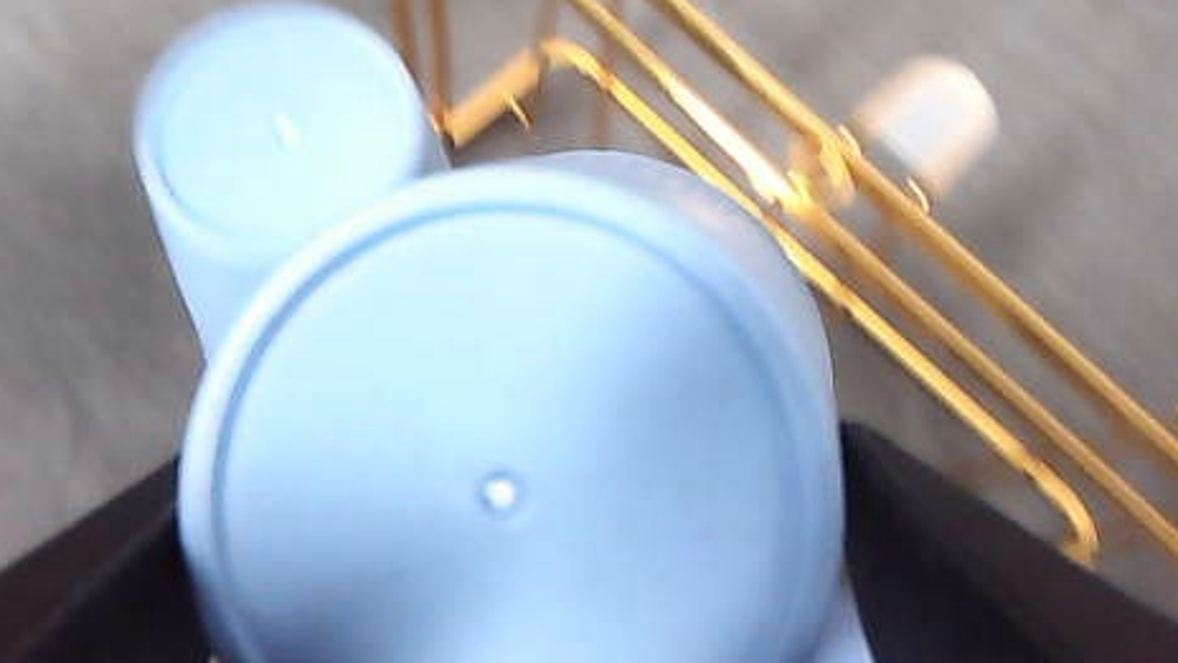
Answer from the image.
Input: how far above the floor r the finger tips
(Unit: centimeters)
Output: I'd estimate 23 cm.
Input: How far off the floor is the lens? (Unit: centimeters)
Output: It's 35 cm up.
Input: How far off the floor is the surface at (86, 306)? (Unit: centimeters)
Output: Its height is 0 cm.
